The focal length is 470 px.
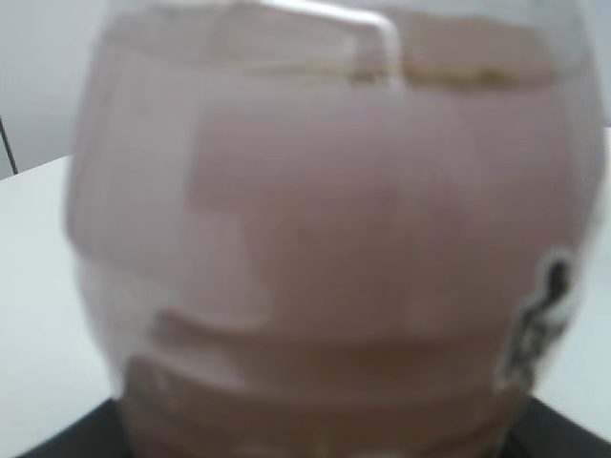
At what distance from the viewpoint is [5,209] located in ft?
1.051

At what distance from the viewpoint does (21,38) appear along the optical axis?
0.396m

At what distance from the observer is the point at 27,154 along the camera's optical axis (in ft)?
1.407

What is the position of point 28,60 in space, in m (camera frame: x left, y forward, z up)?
(0.236, 0.403, 0.130)

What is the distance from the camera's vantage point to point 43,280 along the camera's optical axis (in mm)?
262

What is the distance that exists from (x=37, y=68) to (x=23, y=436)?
33.2 cm

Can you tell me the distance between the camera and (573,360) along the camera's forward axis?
21.6 cm

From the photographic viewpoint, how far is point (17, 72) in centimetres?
40.2

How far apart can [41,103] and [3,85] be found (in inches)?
1.22

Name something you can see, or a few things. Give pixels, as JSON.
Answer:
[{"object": "blurred pink label", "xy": [324, 238]}]

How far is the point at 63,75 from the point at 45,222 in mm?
176

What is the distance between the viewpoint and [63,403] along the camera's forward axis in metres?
0.197

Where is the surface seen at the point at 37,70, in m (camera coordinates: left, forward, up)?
(0.231, 0.409, 0.124)

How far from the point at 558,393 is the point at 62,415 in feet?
0.671

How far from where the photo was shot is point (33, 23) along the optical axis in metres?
0.396
